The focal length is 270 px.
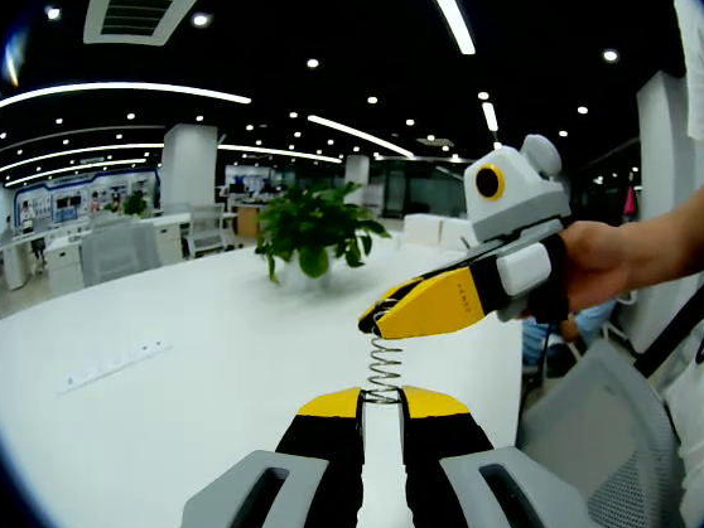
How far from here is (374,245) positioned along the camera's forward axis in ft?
4.556

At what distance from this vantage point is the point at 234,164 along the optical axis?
220.45 inches

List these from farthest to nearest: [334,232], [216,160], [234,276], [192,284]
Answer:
[216,160] > [234,276] > [192,284] > [334,232]

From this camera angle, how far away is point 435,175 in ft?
16.919

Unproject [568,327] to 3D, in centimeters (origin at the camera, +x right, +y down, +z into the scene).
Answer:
(75.1, 22.4, 69.1)

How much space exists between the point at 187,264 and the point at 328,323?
748 mm

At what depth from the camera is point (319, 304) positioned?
0.657 meters

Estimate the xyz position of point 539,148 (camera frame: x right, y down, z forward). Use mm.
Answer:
(137, -88, 150)

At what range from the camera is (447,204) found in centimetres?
508.4

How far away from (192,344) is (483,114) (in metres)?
5.139

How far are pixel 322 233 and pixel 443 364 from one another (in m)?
0.405

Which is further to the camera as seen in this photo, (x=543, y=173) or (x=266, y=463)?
(x=543, y=173)

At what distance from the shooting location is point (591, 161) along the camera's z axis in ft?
11.052

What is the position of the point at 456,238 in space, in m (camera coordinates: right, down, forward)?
(0.565, -0.139, 1.376)

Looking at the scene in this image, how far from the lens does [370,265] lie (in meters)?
1.028

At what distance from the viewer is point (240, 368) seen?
1.285 ft

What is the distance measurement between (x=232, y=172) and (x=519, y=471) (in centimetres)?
663.9

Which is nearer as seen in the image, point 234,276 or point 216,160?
point 234,276

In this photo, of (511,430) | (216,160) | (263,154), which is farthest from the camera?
(263,154)

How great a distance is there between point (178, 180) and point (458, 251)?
525.4cm

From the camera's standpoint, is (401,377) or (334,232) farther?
(334,232)

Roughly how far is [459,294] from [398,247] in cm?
126.2

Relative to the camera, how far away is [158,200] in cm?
460.4
